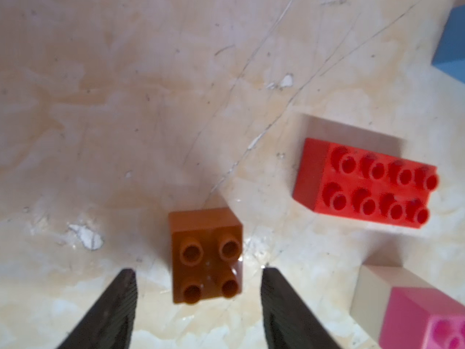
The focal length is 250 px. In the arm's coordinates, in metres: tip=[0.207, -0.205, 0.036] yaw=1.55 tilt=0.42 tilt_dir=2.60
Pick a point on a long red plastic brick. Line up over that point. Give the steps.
Long red plastic brick: at (358, 183)
Going straight down, the gripper lands at: (194, 270)
Gap right in the image ≈ 0.079 m
Gap up in the image ≈ 0.030 m
Image right, in the arm's axes = (cos(yaw), sin(yaw)) = (cos(1.55), sin(1.55)) = (0.021, 1.000)
Image up, in the arm's axes = (-sin(yaw), cos(yaw)) = (-1.000, 0.021)
Move = gap right × image right + gap up × image up = 0.079 × (0.021, 1.000) + 0.030 × (-1.000, 0.021) = (-0.028, 0.080) m
New position = tip + move = (0.207, -0.205) + (-0.028, 0.080) = (0.179, -0.125) m
Length of the move = √((-0.028)² + 0.080²) = 0.085 m
Already lined up (within 0.02 m)? 0.085 ≥ 0.02, so no
